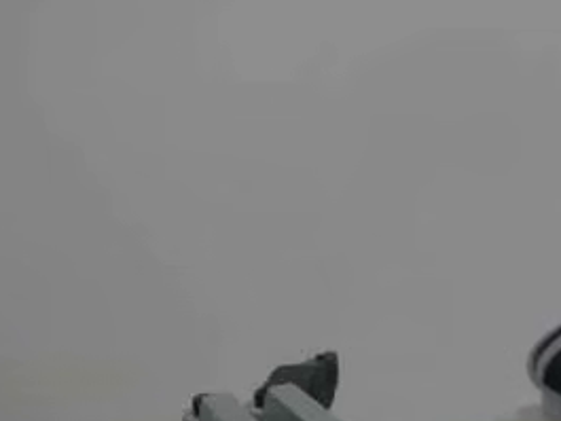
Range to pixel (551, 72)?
601 millimetres.

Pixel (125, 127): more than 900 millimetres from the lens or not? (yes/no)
No.

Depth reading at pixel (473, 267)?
618 millimetres.

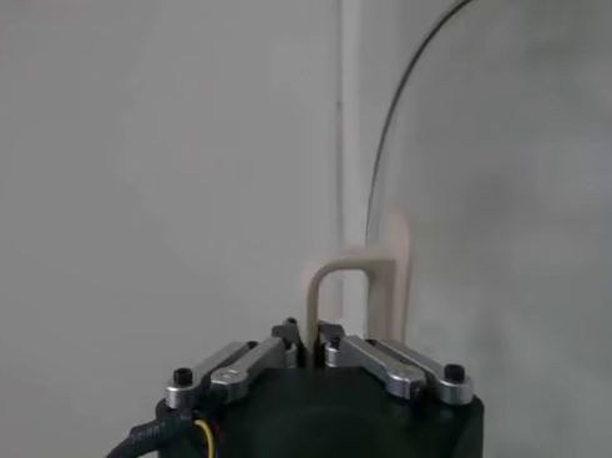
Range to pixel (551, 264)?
186 millimetres.

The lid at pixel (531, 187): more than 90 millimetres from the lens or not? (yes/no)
Yes.

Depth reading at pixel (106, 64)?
459 millimetres.

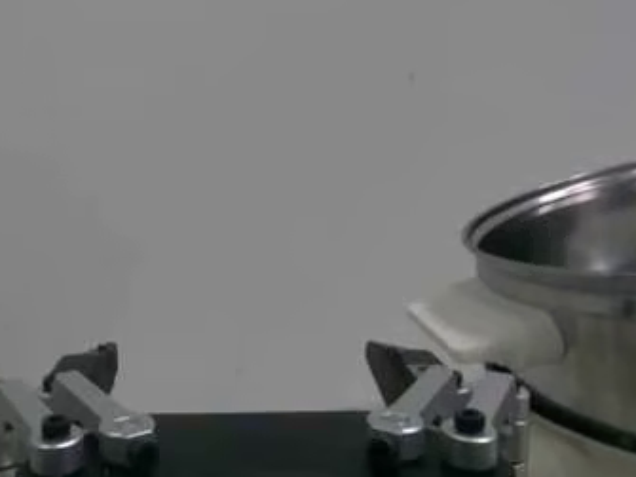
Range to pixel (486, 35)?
629 millimetres.

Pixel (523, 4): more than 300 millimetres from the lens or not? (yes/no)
Yes.

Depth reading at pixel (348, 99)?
622 millimetres.

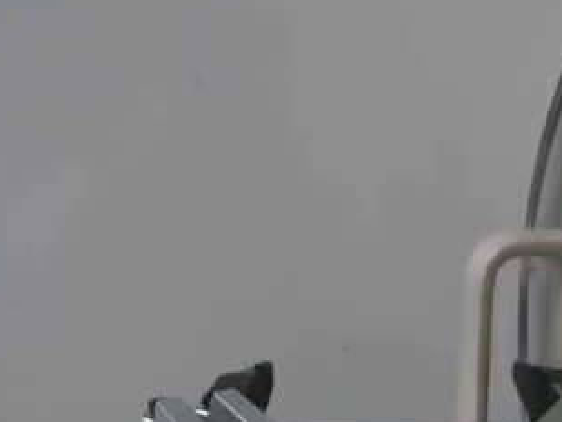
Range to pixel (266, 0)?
525 millimetres.

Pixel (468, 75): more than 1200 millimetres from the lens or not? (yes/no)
No.

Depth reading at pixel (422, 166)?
515 millimetres.

